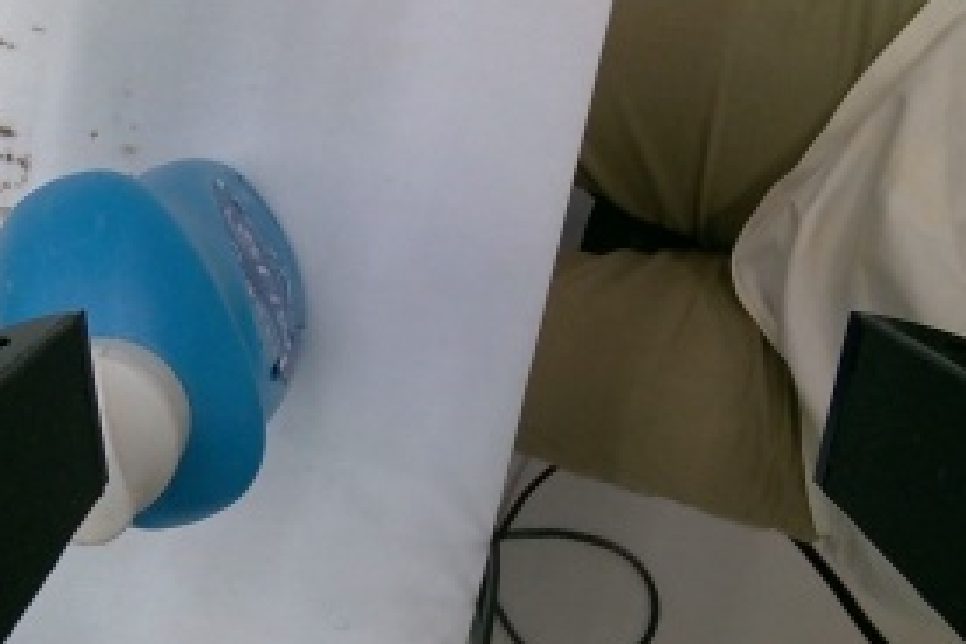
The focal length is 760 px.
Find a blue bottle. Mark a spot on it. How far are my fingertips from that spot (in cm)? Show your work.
Where the fingertips would meet: pixel (457, 372), depth ≈ 11.4 cm
Blue bottle: pixel (152, 250), depth ≈ 16.1 cm
Forward = object depth - fingertip depth = 16.1 - 11.4 = 4.7 cm
Right of the fingertips ≈ -6.0 cm
Down from the fingertips ≈ -2.3 cm
Total distance = √(forward² + right² + down²) = √(4.7² + (-6.0)² + (-2.3)²) = 8.0 cm
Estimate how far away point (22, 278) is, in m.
0.160
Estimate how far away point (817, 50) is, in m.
0.426
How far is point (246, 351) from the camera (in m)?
0.170
